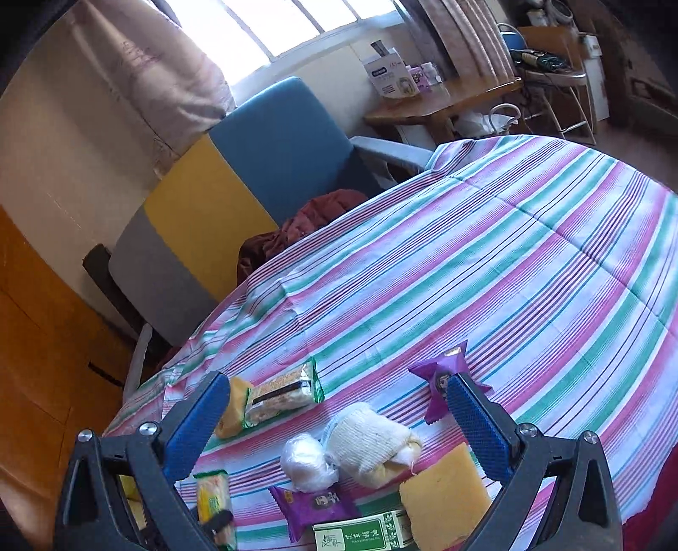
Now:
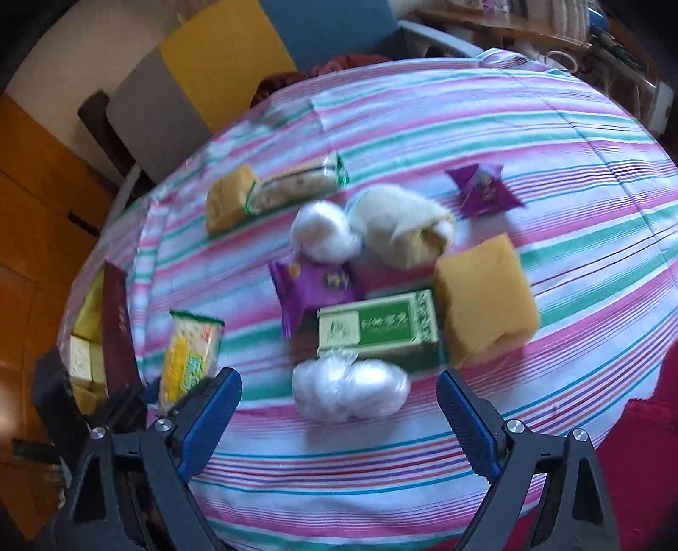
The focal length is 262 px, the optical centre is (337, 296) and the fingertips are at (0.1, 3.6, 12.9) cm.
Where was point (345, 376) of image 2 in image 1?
out of view
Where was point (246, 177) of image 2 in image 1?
[240, 390]
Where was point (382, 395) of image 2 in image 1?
out of view
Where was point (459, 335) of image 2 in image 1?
[419, 546]
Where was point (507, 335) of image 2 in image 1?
[461, 537]
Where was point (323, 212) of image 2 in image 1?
[303, 453]
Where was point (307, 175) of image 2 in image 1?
[288, 395]
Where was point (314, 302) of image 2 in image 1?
[308, 520]
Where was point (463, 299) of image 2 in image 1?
[422, 515]
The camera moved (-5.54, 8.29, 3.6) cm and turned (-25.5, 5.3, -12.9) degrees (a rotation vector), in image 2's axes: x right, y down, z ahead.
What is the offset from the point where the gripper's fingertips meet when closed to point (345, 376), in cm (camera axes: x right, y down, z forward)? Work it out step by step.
Same point in image 1: out of view, so can't triangulate
Depth by eye ≈ 14.2 cm
Right of the camera ≈ 0.5 cm
Down from the camera ≈ 4.5 cm
Offset = (right, down, depth) - fingertips = (0.5, 4.5, 14.2) - (0.1, 3.6, 12.9) = (0.4, 0.9, 1.3) cm
Between the fingers? maybe
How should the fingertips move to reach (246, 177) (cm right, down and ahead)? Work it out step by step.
Same point in image 1: (240, 390)
Lens distortion: too large to triangulate
Depth by eye ≈ 25.9 cm
Right of the camera ≈ -10.2 cm
Down from the camera ≈ -13.4 cm
Offset = (right, down, depth) - fingertips = (-10.2, -13.4, 25.9) - (0.1, 3.6, 12.9) = (-10.3, -17.0, 13.0) cm
Between the fingers? no
